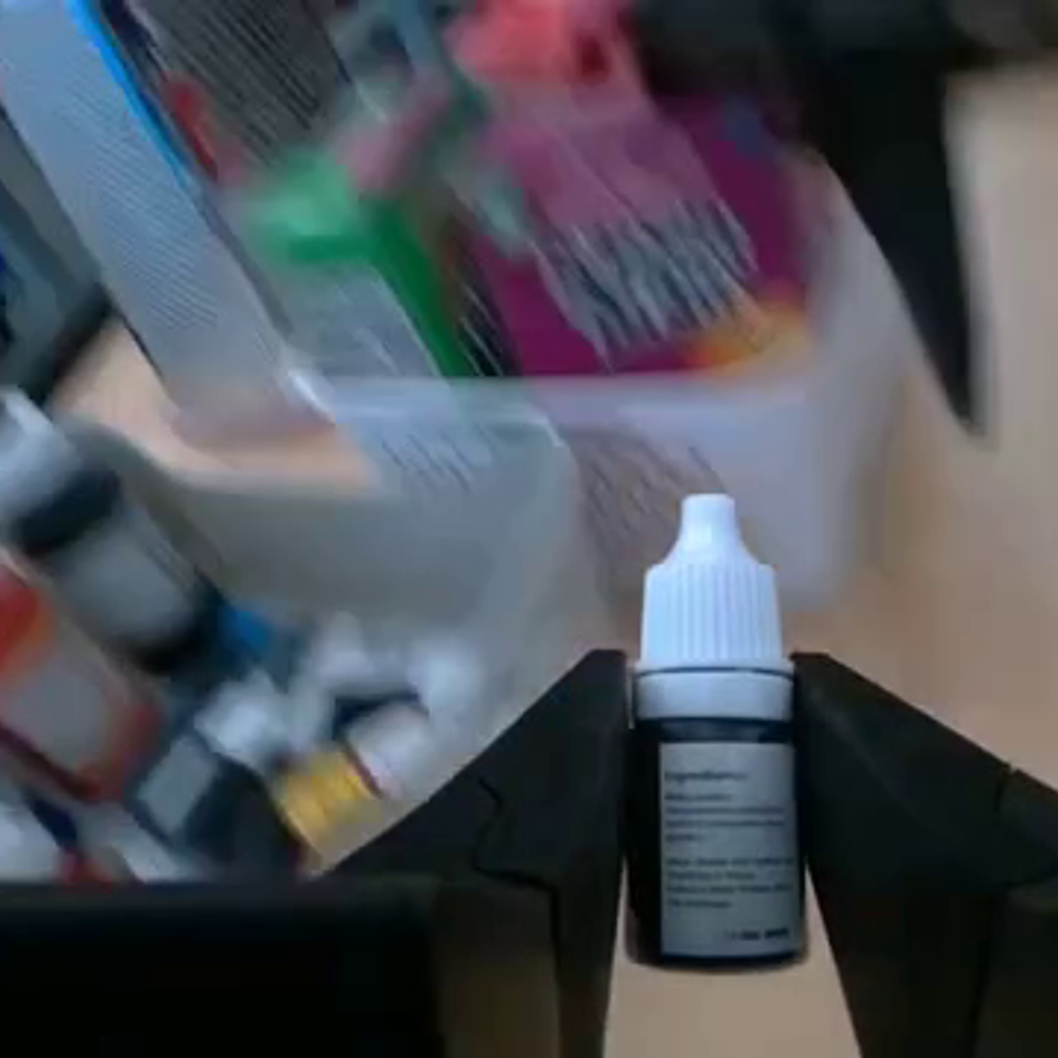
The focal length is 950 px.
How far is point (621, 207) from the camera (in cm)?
21.4
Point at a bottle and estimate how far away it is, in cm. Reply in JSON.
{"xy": [718, 897], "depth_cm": 8.8}
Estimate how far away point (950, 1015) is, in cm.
6.5
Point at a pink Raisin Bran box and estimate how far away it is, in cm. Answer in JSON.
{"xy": [639, 277], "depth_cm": 22.3}
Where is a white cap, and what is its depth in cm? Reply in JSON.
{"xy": [712, 598], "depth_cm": 10.1}
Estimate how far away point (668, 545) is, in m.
0.255
